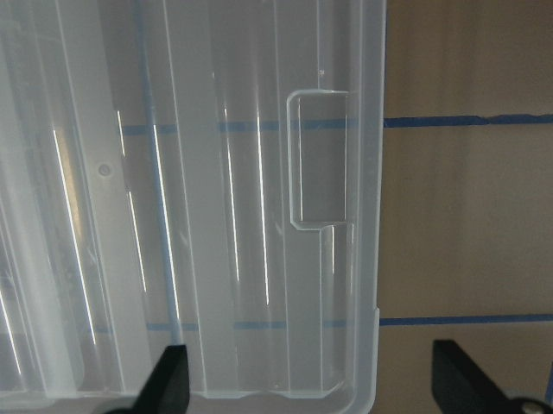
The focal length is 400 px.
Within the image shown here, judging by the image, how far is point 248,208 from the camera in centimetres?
44.7

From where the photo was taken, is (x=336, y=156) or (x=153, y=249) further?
(x=153, y=249)

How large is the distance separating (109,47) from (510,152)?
0.43 m

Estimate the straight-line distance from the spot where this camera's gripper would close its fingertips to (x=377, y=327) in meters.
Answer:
0.14

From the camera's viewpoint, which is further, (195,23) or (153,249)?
(153,249)

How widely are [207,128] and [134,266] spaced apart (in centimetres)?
18.4

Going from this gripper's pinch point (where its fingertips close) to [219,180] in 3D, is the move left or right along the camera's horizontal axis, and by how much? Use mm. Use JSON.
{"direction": "left", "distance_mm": 76}

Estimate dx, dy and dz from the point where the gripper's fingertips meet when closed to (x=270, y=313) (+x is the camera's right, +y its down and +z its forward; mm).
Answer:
(-22, 72, 326)

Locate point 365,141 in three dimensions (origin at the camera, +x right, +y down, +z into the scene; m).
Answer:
(0.051, -0.039, 0.236)

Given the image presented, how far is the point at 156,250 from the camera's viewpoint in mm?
462

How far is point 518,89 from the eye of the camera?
1.339ft

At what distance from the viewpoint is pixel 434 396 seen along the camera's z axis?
5.71 inches

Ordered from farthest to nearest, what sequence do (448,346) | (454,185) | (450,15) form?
(454,185) > (450,15) > (448,346)

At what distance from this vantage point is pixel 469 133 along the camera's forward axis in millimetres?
422

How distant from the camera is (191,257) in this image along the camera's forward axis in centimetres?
46.4

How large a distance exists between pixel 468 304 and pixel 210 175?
341 millimetres

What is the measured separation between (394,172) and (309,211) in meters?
0.10

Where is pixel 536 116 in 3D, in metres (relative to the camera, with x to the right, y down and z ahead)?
(0.268, -0.094, 0.416)

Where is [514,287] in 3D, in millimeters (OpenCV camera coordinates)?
(280, 96, 475)

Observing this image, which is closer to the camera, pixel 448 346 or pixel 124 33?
pixel 448 346

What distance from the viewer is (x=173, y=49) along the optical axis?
399mm

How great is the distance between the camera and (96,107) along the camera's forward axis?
0.41m

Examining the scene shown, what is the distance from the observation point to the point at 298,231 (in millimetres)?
455

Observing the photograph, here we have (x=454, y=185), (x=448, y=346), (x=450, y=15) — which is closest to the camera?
(x=448, y=346)

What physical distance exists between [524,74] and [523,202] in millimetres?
137

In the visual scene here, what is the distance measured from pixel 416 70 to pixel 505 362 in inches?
15.00

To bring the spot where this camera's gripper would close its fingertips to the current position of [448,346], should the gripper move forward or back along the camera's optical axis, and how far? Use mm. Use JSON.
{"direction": "back", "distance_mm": 24}
